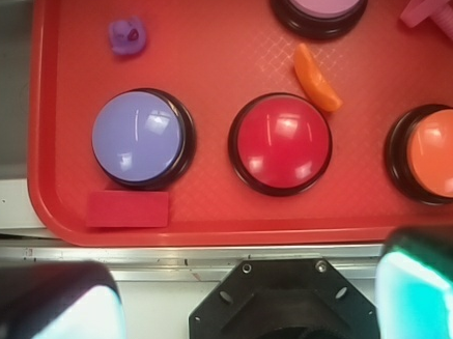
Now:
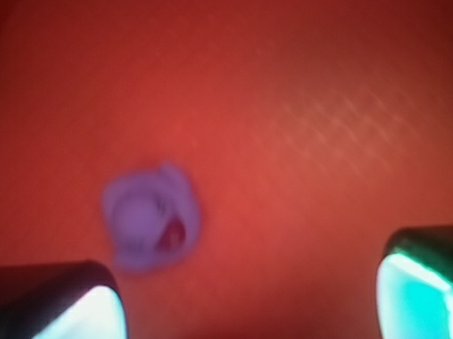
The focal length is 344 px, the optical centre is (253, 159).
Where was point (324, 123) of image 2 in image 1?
[198, 4]
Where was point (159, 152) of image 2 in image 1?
[131, 15]
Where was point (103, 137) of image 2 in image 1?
[108, 9]
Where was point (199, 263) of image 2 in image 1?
[146, 56]
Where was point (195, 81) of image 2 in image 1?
out of view
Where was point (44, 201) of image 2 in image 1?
[83, 35]
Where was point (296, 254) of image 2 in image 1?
[184, 53]
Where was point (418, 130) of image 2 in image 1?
[236, 6]
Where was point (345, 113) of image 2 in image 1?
[207, 0]
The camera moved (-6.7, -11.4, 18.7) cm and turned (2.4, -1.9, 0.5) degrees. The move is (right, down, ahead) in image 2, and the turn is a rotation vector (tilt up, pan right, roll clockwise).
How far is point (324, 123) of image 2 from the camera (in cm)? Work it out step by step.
Same point in image 1: (198, 4)
Lens distortion: small
Corrected for the turn = (198, 4) rotated by (-2.4, 1.9, -0.5) degrees = (209, 22)
Shift in x = 209 − 324 = -115 px
Pixels from centre = 209 − 253 = -44 px
Depth = (focal length × move right − pixels from centre × move ahead) ÷ shift = (344 × (-6.7) − (-44) × 18.7) ÷ (-115) = (-2304.8 − (-822.8)) ÷ (-115) = -1482 ÷ (-115) = 12.9 cm
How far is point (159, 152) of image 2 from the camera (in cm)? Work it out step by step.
Same point in image 1: (131, 15)
Lens distortion: small
Corrected for the turn = (131, 15) rotated by (-2.4, 1.9, -0.5) degrees = (144, 34)
Shift in y = 34 − 152 = -118 px
Pixels from centre = 34 − 159 = -125 px
Depth = (focal length × move down − pixels from centre × move ahead) ÷ shift = (344 × (-11.4) − (-125) × 18.7) ÷ (-118) = (-3921.6 − (-2337.5)) ÷ (-118) = -1584.1 ÷ (-118) = 13.4 cm
